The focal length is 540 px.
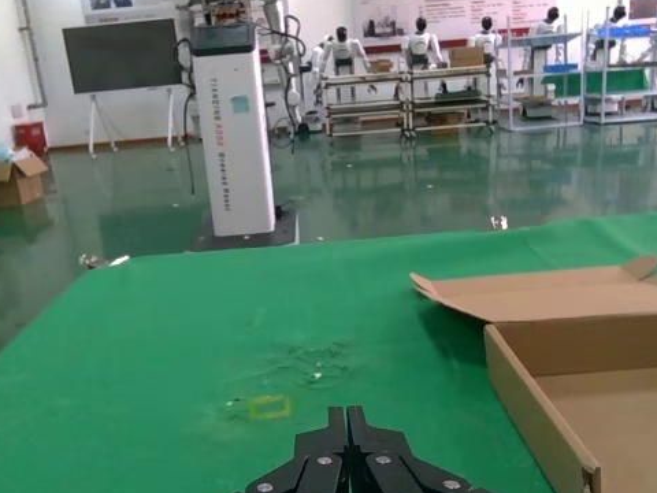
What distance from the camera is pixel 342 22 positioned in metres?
6.320

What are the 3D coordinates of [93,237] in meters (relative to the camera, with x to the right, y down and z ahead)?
(-1.635, -0.062, 3.668)

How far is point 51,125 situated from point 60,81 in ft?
1.866

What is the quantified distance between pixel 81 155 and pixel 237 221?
4194mm

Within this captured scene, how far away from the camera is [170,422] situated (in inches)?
19.40

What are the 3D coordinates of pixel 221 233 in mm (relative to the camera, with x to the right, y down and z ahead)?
(-581, -71, 2883)

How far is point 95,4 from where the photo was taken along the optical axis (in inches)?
242.40

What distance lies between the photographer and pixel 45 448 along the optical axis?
0.467 meters

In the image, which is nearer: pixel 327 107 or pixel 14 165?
pixel 14 165

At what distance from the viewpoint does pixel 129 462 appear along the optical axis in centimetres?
44.7

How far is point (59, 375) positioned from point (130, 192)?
4.369 m

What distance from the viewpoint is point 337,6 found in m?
6.270

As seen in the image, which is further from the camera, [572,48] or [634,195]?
[572,48]

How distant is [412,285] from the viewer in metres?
0.729

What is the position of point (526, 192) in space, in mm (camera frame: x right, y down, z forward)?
(1367, -377, 3757)

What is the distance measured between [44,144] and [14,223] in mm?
2897

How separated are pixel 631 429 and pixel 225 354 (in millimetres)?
392

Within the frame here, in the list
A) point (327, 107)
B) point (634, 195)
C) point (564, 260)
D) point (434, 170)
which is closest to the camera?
point (564, 260)

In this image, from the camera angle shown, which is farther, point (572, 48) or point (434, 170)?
point (572, 48)

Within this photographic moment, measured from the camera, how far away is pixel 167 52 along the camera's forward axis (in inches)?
239.47

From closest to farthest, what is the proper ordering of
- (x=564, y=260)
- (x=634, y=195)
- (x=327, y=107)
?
(x=564, y=260), (x=634, y=195), (x=327, y=107)

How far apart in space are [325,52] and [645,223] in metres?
5.275

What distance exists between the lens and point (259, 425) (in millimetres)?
483
